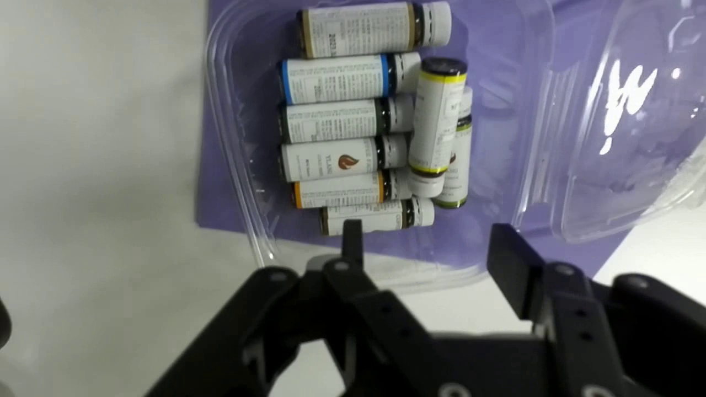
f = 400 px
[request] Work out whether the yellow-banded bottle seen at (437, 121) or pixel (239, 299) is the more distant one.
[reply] the yellow-banded bottle seen at (437, 121)
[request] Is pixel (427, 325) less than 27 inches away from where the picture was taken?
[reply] yes
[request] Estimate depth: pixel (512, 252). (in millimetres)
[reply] 146 millimetres
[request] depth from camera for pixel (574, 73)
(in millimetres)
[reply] 245 millimetres
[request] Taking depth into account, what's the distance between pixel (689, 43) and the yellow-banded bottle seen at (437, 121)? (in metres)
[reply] 0.164 metres
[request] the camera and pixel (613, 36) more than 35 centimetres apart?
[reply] no
